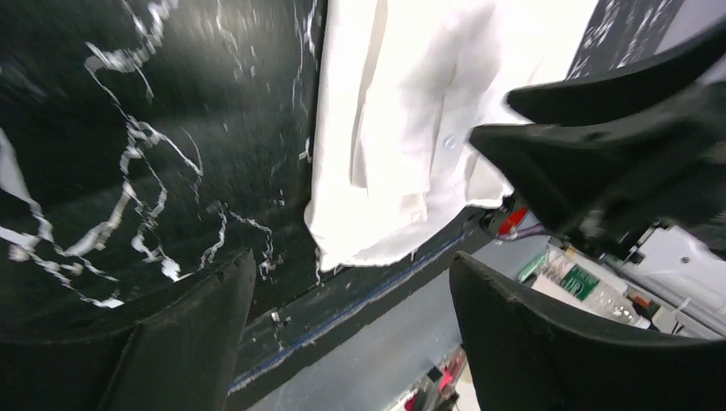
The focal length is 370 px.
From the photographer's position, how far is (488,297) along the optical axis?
0.330ft

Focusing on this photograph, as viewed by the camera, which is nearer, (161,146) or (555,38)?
(161,146)

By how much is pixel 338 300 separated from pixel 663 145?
0.886ft

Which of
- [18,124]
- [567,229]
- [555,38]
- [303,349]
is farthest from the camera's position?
[303,349]

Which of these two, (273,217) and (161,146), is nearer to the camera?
(161,146)

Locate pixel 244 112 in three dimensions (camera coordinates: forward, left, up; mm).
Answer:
(180, 55, 47)

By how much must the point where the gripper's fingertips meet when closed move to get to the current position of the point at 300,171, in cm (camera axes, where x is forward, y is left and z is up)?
(7.6, 3.1, 4.1)

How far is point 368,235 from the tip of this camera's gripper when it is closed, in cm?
13.1

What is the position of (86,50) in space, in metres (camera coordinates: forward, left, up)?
(0.128, 0.095, 0.056)

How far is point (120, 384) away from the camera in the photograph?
0.205 ft

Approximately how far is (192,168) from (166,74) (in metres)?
0.046

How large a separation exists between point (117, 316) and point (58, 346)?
1.25 inches

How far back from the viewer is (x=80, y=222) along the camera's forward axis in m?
0.160

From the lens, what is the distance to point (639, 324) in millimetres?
740

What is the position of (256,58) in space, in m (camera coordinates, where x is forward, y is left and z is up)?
(0.169, 0.046, 0.069)

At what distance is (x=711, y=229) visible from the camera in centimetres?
16.9

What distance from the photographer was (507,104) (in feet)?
0.849

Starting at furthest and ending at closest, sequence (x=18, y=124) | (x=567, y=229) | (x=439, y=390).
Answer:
1. (x=439, y=390)
2. (x=567, y=229)
3. (x=18, y=124)

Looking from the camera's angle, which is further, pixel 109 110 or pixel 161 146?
pixel 161 146

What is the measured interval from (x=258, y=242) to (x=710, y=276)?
1.457 ft

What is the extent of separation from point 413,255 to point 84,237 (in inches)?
11.83

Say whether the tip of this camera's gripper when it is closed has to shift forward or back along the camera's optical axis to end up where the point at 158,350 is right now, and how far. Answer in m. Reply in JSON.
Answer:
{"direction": "back", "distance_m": 0.075}

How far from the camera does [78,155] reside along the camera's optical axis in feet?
0.476

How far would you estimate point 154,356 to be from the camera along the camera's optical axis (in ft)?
0.240

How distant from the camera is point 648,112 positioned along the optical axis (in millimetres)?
154

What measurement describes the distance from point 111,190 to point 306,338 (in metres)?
0.238

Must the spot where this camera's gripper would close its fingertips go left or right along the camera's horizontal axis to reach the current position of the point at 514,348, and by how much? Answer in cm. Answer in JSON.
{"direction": "right", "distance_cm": 3.9}
